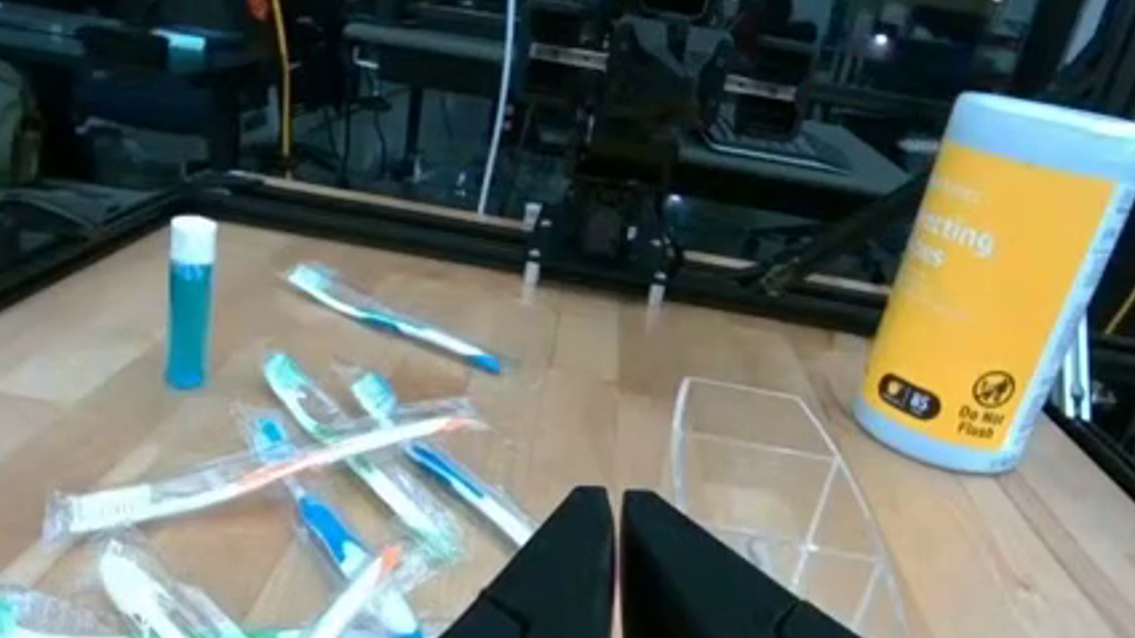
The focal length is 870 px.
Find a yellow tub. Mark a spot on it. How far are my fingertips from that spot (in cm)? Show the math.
Where the fingertips would meet: at (609, 525), depth: about 11.0 cm
Yellow tub: at (1000, 281), depth: about 48.8 cm
Ahead = object depth - fingertip depth = 48.8 - 11.0 = 37.8 cm
Right of the fingertips: about 25.8 cm
Down from the fingertips: about -7.2 cm
Distance = sqrt(ahead^2 + right^2 + down^2) = sqrt(37.8^2 + 25.8^2 + (-7.2)^2) = 46.3 cm
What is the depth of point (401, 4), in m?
1.173
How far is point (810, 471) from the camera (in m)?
0.508
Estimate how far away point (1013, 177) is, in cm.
47.1
